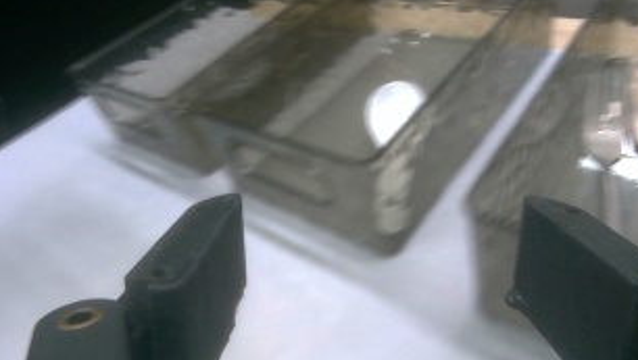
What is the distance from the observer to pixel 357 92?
0.405 meters

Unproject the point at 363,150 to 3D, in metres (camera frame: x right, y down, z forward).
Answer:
(0.035, -0.022, 0.345)

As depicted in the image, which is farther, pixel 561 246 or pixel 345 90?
pixel 345 90

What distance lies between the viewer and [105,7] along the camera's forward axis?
0.580 m

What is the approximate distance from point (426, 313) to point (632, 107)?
21.5 cm

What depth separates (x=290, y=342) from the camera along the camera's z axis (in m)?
0.244

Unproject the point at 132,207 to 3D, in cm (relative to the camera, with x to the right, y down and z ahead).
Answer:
(-14.9, 2.2, 36.8)

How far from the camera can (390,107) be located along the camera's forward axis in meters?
0.342

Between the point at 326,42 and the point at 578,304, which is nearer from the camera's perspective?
the point at 578,304

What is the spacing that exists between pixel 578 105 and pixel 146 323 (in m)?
0.316

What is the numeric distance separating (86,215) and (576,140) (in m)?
0.374

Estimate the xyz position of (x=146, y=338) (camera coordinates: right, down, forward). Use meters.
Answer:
(-0.025, 0.023, 0.065)

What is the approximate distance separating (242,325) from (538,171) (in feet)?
0.636

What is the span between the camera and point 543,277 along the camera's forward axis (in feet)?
0.280

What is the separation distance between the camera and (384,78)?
413 mm

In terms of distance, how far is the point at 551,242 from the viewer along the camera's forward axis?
82mm

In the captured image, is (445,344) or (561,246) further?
(445,344)

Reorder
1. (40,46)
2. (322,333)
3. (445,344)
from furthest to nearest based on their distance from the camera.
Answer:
(40,46)
(322,333)
(445,344)

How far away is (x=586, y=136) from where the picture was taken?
11.72 inches

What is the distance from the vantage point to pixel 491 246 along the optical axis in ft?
0.605

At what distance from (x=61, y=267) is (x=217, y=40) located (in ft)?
0.977

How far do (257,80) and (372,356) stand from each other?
0.711 feet

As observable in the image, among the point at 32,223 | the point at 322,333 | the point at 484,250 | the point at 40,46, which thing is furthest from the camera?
the point at 40,46
